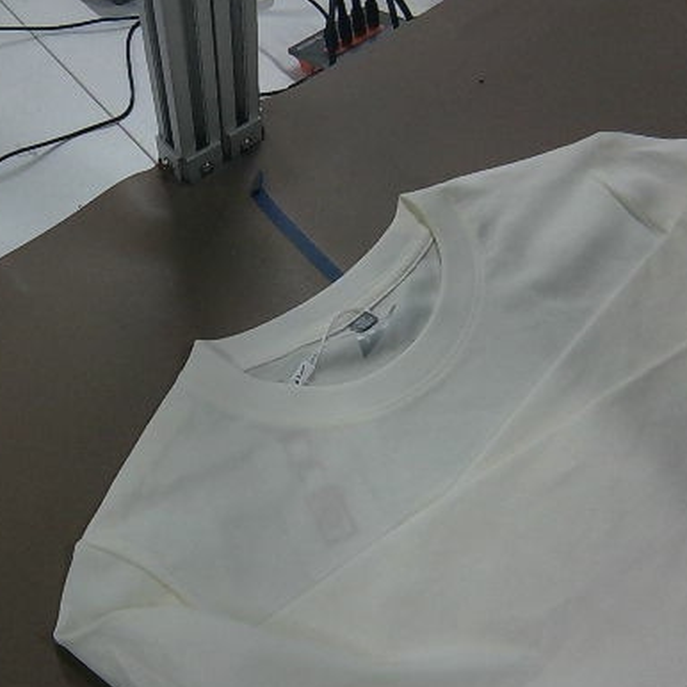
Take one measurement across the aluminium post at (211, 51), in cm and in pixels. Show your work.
Actual span ~ 6.7 cm
Edges: (146, 54), (257, 49)
Apparent span = sqrt((257 - 146)**2 + (54 - 49)**2) = 111 px
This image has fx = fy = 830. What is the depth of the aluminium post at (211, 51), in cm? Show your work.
Depth = focal length * actual span / apparent span = 830 * 6.7 / 111 = 50.1 cm
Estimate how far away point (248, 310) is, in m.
0.495
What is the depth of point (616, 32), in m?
0.598
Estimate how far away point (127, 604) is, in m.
0.411
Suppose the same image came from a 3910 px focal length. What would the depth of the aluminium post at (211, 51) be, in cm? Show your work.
Depth = focal length * actual span / apparent span = 3910 * 6.7 / 111 = 236.0 cm
